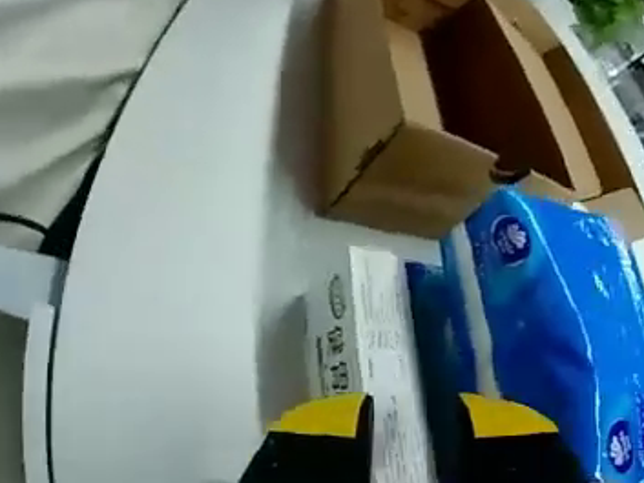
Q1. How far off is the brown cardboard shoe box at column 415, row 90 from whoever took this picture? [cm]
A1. 34.7

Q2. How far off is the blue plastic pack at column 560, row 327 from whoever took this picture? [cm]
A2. 11.0

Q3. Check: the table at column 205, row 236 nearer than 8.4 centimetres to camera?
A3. No

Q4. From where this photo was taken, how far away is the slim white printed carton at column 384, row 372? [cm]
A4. 14.3

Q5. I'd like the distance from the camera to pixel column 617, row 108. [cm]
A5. 89.3

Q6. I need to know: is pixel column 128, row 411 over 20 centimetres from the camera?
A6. No

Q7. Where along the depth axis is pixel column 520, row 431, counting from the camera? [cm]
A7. 7.8

